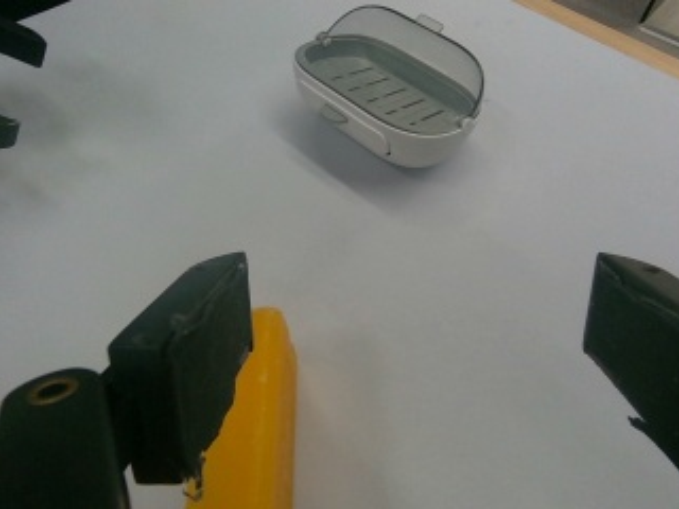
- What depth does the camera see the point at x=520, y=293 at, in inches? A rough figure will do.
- The estimated depth of the point at x=520, y=293 from the camera is 10 in.
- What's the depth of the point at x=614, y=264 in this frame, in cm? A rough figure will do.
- From where the picture was taken, the point at x=614, y=264 is about 8 cm away.
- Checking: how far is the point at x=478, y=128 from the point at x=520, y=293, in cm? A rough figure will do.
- Taking depth into account, the point at x=478, y=128 and the point at x=520, y=293 are 14 cm apart.
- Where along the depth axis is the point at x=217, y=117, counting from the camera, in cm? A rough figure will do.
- Seen from the camera, the point at x=217, y=117 lies at a depth of 35 cm.
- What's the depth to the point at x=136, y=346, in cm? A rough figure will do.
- From the lens, the point at x=136, y=346 is about 7 cm away.
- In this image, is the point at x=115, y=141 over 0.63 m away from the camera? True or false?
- False
